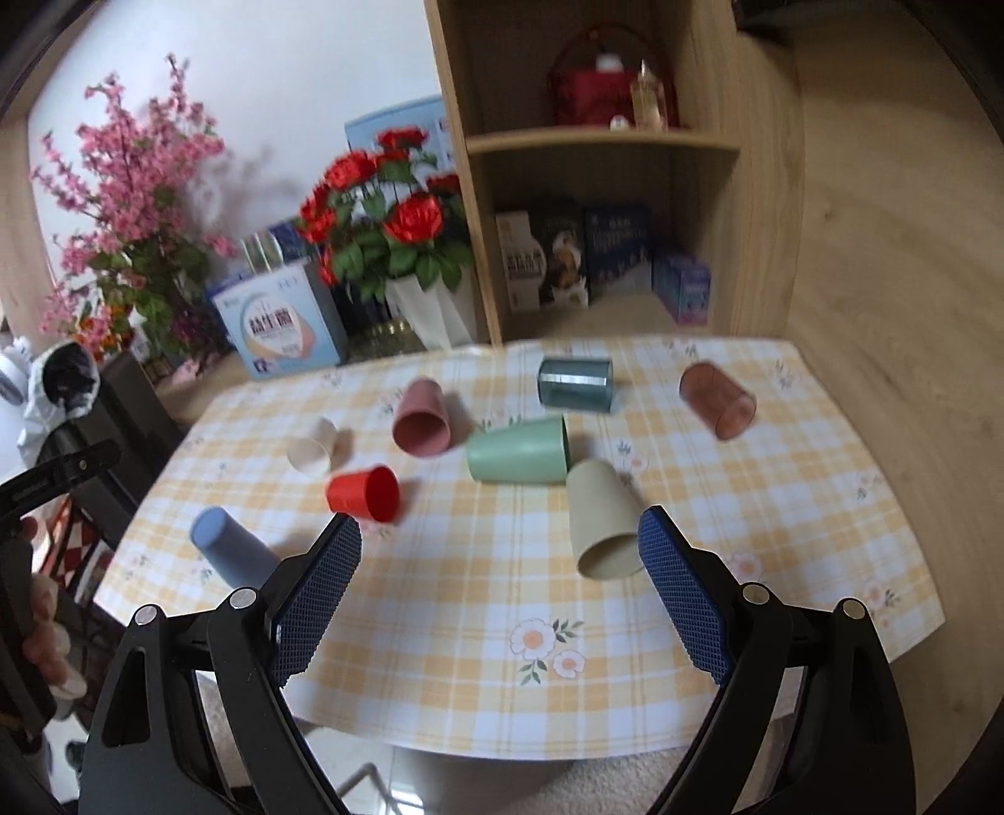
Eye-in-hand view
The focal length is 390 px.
Q: If the red cup @ (371, 493) were pushed straight toward the beige cup @ (604, 513), which way would it move from the camera's view, right or left?
A: right
Q: If the two vertical halves of the frame changed places, would the blue cup @ (231, 550) be found to the left of the centre line?
A: no
Q: To nest the blue cup @ (231, 550) onto the beige cup @ (604, 513), which horizontal direction must the blue cup @ (231, 550) move as the camera sees it: left or right?
A: right
Q: Does nudging the green cup @ (524, 451) toward the right edge of the picture mean closing in on the red cup @ (371, 493) sideways?
A: no
